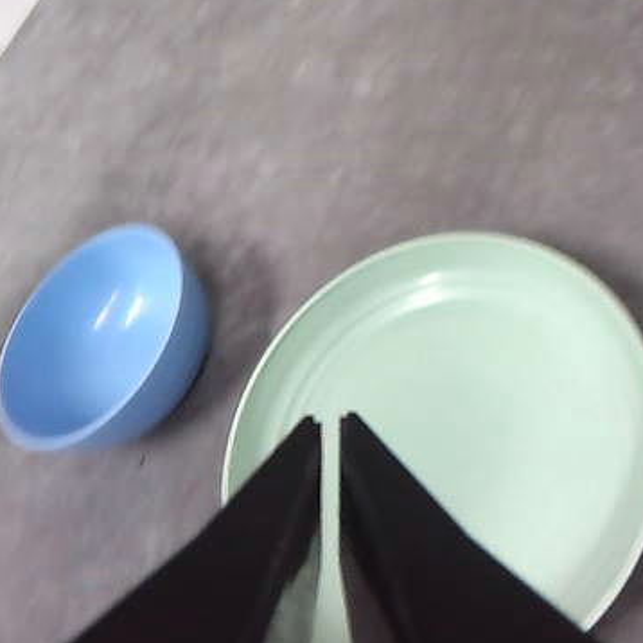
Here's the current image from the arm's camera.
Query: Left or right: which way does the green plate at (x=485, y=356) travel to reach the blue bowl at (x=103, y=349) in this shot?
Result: Left.
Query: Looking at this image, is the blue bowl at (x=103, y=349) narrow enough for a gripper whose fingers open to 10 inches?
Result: Yes.
